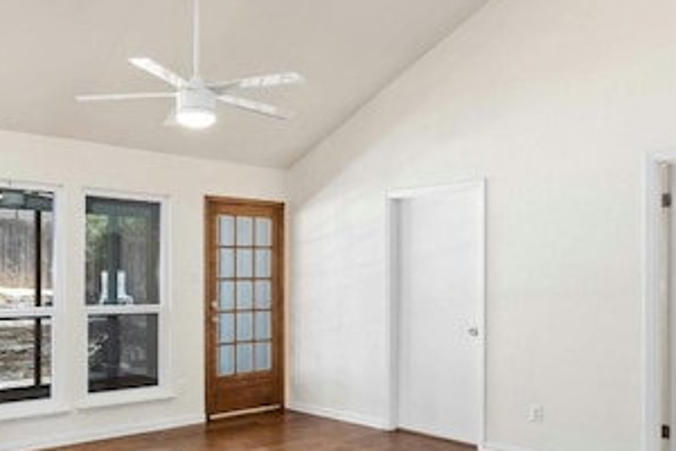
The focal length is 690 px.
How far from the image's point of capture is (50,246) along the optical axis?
529cm

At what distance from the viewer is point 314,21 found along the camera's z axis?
5127 mm

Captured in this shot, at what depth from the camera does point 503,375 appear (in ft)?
17.6

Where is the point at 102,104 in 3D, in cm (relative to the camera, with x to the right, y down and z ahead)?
(-177, -90, 511)

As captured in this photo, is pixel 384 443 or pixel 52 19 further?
pixel 384 443

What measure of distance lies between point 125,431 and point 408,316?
2.66 m

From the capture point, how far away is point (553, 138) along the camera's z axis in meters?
5.30

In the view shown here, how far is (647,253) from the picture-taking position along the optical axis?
4.80 metres

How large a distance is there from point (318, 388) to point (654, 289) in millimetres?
3099

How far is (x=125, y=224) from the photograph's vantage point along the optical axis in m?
5.87

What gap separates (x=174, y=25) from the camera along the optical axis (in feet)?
15.1

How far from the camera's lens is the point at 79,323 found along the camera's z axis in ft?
17.3

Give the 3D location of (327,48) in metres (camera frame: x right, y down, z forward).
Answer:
(-0.12, -1.29, 5.48)

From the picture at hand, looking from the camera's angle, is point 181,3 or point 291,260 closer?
point 181,3

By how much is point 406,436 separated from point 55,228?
133 inches

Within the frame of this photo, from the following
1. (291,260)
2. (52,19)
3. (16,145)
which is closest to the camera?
(52,19)

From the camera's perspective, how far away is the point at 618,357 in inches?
191

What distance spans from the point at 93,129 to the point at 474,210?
3053 mm

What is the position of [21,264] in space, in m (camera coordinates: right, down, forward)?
(-2.53, 0.30, 5.19)

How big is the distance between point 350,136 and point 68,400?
3399 millimetres

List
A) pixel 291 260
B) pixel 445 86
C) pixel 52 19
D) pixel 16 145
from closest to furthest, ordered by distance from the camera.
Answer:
pixel 52 19 → pixel 16 145 → pixel 445 86 → pixel 291 260

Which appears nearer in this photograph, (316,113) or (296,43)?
(296,43)

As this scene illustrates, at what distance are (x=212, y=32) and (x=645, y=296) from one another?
3235 mm
